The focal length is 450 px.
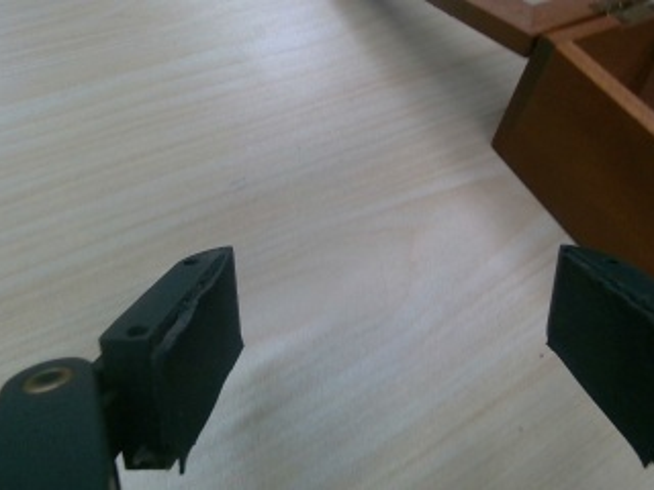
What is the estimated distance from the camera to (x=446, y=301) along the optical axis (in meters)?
0.145

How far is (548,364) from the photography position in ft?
0.442

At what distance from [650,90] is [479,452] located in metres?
0.153

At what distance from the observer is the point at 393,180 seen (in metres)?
0.170

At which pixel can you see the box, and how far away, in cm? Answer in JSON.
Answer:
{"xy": [634, 164], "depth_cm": 12.3}

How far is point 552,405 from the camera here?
0.128 metres

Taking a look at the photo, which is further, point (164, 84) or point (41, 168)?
point (164, 84)

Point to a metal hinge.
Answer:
(634, 9)

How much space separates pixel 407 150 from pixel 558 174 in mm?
58

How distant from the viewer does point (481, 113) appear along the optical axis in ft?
0.624

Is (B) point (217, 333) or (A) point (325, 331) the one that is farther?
(A) point (325, 331)

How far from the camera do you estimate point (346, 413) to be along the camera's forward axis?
128 mm

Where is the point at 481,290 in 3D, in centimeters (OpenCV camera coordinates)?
(5.2, 1.6, 14.7)

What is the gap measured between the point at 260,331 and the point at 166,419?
0.240 ft

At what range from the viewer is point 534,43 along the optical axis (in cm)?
14.2

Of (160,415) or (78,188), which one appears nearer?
(160,415)

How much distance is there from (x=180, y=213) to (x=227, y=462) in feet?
0.279

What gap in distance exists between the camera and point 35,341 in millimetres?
138

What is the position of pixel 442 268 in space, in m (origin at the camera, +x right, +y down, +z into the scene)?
(0.040, 0.008, 0.152)
